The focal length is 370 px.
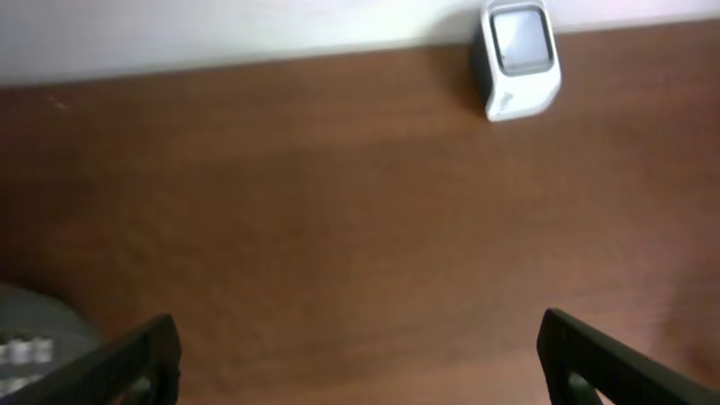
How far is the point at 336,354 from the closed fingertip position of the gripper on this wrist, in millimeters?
317

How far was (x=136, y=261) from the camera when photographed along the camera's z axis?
1.355 ft

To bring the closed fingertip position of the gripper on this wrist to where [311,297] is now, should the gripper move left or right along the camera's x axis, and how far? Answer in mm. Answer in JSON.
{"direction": "left", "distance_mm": 55}

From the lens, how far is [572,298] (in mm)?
414

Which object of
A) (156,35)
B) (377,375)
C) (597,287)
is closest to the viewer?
(377,375)

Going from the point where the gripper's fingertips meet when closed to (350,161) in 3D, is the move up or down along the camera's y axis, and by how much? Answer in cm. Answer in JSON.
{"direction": "up", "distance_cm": 8.8}

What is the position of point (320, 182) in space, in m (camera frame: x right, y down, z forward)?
(-0.051, -0.026, 0.455)

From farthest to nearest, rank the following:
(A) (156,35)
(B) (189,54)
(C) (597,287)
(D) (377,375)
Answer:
(B) (189,54)
(A) (156,35)
(C) (597,287)
(D) (377,375)

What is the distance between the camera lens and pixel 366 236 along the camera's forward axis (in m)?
0.432

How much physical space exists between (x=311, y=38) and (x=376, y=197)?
0.240 meters

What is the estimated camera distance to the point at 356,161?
1.534 ft

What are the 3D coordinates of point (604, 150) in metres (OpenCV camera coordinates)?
(0.326, -0.072, 0.486)

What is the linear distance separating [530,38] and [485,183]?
186 millimetres

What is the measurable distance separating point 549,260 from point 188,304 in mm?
415

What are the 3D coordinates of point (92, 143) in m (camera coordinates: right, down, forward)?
(-0.345, -0.077, 0.464)

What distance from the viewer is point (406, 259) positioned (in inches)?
16.71

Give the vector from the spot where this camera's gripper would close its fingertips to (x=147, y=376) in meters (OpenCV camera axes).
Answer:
(-0.048, 0.005, -0.013)

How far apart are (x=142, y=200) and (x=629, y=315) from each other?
1.917ft

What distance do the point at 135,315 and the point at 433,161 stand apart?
1.275ft

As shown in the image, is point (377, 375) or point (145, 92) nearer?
point (377, 375)

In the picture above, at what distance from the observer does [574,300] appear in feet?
1.355

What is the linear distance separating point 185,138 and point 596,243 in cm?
53.1

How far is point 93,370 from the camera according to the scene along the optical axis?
0.066 meters

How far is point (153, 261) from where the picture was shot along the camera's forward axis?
1.357 feet

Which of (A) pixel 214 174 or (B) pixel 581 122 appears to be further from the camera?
(B) pixel 581 122

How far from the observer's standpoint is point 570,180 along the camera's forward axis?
0.468m

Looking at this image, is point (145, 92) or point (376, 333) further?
point (145, 92)
